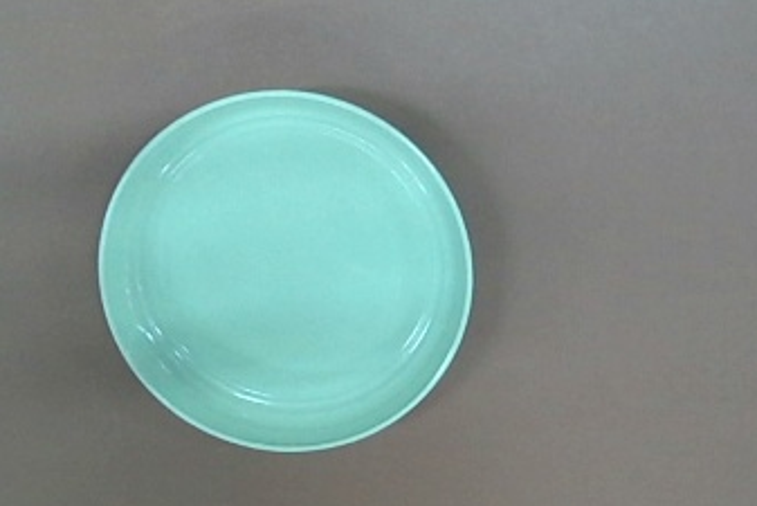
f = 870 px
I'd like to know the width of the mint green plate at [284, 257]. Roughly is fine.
20 cm

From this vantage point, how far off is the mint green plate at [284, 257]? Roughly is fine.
48 cm

